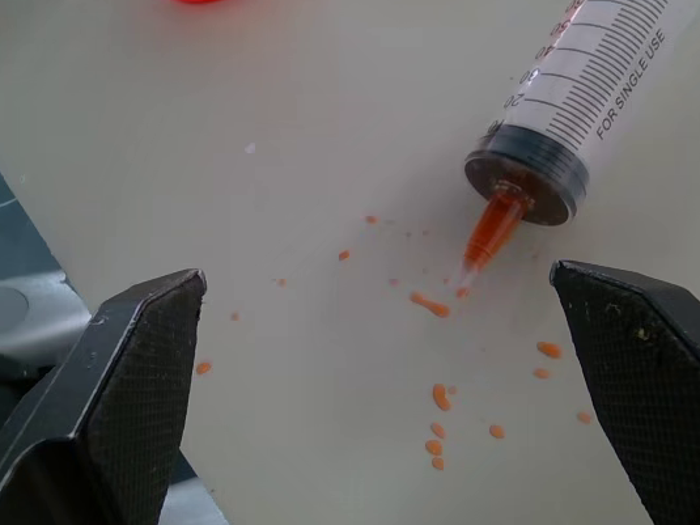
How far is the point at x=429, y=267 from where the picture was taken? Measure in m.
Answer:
Around 0.176m
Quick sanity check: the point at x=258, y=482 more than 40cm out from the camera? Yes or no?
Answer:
No
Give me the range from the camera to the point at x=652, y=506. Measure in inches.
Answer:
Around 2.9in
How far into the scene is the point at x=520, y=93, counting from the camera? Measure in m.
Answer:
Around 0.161m
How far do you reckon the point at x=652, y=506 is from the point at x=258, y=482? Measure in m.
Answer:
Around 0.122m
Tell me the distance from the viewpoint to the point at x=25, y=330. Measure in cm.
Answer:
Around 39.9cm
